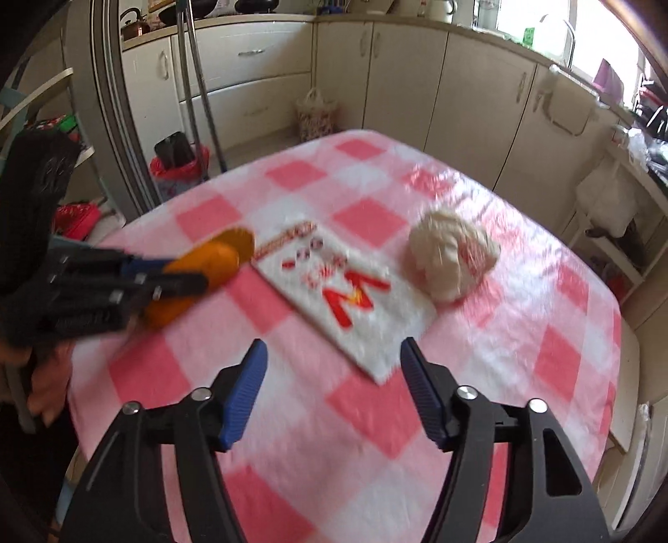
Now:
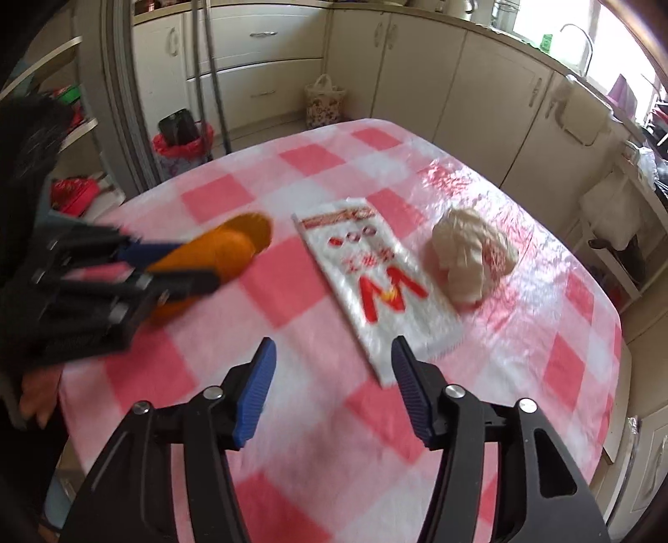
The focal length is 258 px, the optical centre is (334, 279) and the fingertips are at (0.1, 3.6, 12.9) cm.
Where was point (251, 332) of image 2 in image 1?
[240, 336]
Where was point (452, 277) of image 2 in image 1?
[429, 277]
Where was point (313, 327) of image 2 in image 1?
[295, 330]
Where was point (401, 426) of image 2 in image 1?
[382, 422]
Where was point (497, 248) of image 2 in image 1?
[475, 245]
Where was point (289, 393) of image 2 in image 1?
[273, 392]
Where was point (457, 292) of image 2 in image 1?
[436, 291]
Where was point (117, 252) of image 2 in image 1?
[120, 270]
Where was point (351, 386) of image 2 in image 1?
[331, 385]
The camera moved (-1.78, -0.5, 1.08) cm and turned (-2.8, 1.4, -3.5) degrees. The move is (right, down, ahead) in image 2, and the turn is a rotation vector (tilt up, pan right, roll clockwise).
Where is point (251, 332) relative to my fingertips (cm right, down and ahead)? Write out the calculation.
Same point in image 1: (240, 336)
Lens distortion: too large to triangulate
Estimated depth ≈ 14.1 cm
Right of the camera ≈ -4.7 cm
Down from the camera ≈ 3.0 cm
From the fingertips = (right, down, depth) - fingertips = (-4.7, 3.0, 14.1) - (0.1, 3.6, 12.9) = (-4.8, -0.6, 1.2) cm
Is that point where the fingertips would close? maybe
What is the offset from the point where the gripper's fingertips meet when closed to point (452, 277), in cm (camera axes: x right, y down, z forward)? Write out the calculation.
Same point in image 1: (429, 277)
Lens distortion: too large to triangulate
Estimated depth ≈ 16.4 cm
Right of the camera ≈ 8.1 cm
Down from the camera ≈ -0.2 cm
From the fingertips = (right, down, depth) - fingertips = (8.1, -0.2, 16.4) - (0.1, 3.6, 12.9) = (8.0, -3.8, 3.5) cm
Is that point where the fingertips would close? no
